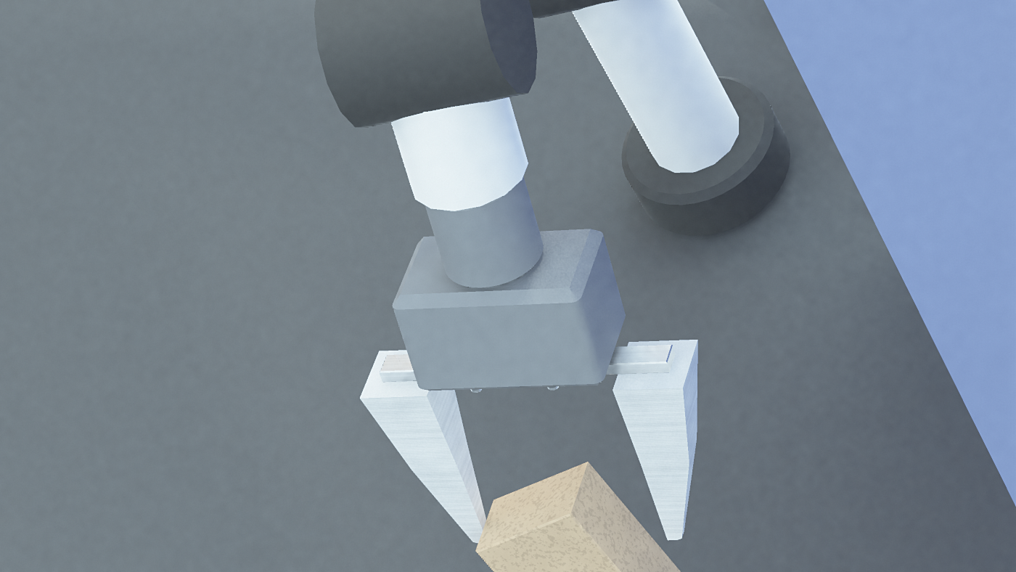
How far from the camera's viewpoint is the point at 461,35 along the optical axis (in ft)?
4.703

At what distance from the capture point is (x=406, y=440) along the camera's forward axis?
1.597 metres

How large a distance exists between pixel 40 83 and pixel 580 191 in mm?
385

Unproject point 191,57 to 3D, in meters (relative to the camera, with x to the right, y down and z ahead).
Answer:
(-0.183, -0.132, 2.154)

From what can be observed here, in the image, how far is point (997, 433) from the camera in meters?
1.398

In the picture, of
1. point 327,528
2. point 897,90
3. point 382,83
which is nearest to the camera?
point 897,90

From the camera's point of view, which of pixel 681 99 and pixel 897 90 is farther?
pixel 681 99

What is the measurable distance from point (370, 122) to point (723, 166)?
18.31 inches

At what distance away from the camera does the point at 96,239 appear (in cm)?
209.6

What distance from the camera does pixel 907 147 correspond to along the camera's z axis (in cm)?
127.2

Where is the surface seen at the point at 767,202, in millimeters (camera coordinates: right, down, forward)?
(134, -43, 1920)

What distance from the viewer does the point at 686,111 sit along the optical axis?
1876 mm

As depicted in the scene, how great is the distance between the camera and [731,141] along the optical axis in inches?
75.19

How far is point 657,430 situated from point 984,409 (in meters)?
0.208

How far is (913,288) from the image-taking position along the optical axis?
4.352 ft

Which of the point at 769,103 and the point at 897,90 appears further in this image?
the point at 769,103

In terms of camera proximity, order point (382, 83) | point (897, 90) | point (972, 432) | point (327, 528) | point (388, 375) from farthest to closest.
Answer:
point (327, 528) > point (972, 432) > point (388, 375) > point (382, 83) > point (897, 90)

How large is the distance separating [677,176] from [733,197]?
31mm

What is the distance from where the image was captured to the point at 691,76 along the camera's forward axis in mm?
1866

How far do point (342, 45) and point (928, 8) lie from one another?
302 mm

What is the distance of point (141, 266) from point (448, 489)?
49.8cm

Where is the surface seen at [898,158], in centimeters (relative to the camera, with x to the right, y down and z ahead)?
(13.4, -4.4, 127.5)

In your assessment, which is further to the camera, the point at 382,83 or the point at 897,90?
the point at 382,83
